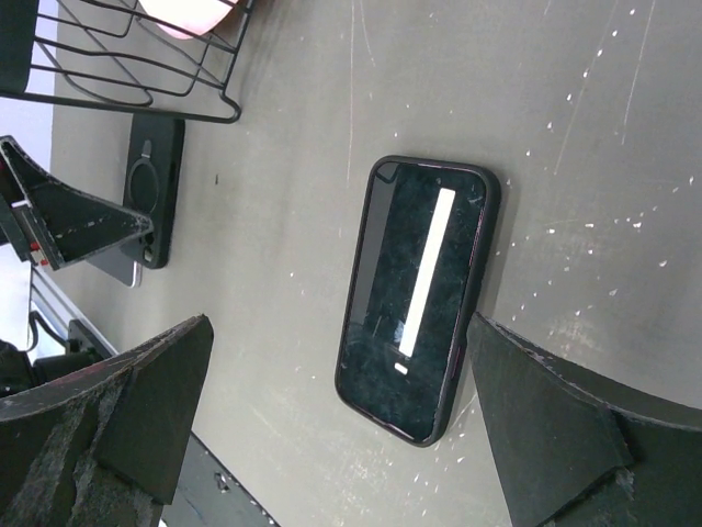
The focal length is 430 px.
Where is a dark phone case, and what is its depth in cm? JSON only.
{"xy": [494, 192], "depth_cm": 20.2}
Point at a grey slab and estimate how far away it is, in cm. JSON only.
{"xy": [344, 85], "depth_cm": 26.9}
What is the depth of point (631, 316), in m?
0.176
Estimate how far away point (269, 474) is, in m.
0.334
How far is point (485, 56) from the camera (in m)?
0.211
